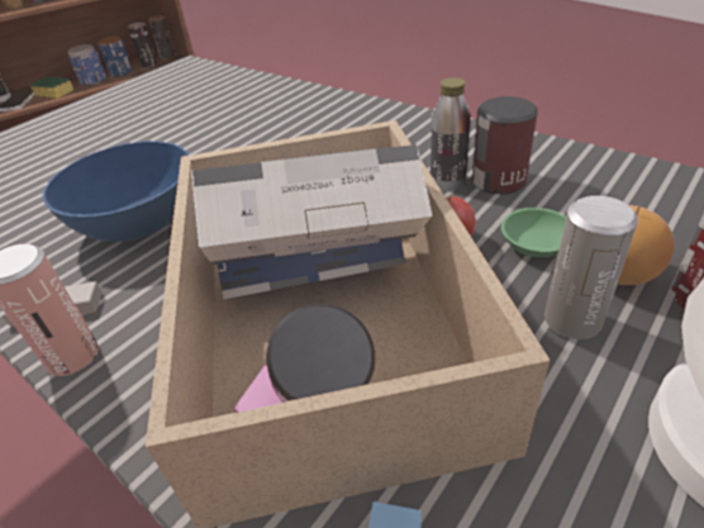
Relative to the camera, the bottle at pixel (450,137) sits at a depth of 26 in.
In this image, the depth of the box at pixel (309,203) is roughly 18 in.
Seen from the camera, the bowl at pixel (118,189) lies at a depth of 29 in.
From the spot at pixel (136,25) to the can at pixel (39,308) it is 58 in.
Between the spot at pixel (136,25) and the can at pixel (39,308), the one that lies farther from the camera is the spot at pixel (136,25).
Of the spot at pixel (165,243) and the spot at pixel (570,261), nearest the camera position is the spot at pixel (570,261).
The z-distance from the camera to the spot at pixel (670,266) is 22 in.
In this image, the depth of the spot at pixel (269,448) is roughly 13 in.
